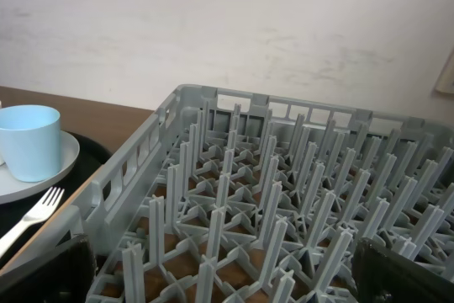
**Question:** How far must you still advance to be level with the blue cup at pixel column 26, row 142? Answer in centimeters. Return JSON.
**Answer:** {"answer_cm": 22.3}

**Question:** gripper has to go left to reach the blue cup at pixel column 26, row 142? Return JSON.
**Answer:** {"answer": true}

